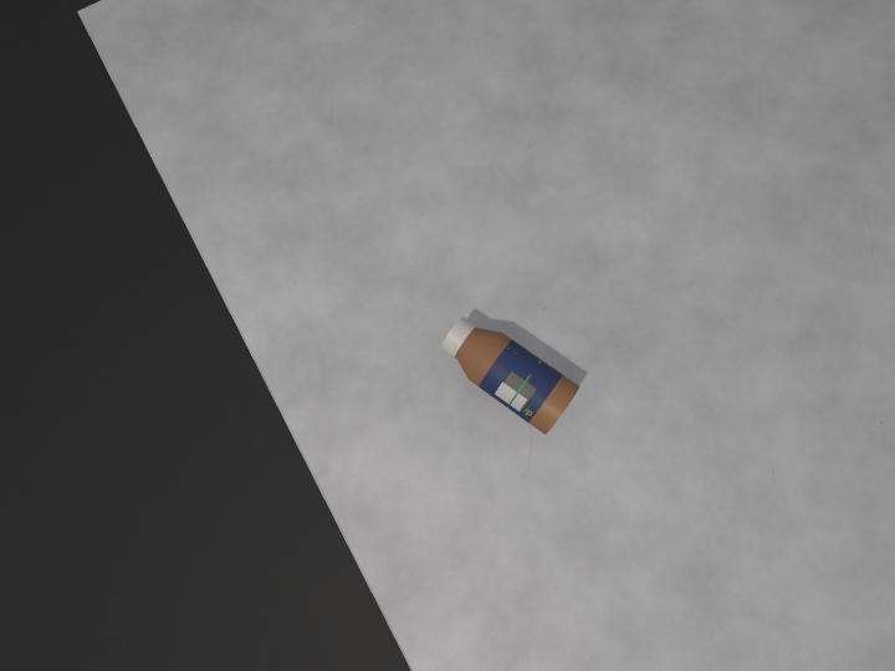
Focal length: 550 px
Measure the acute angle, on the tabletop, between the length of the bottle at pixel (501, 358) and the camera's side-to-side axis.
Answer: 37 deg
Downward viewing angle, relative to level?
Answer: 75 deg
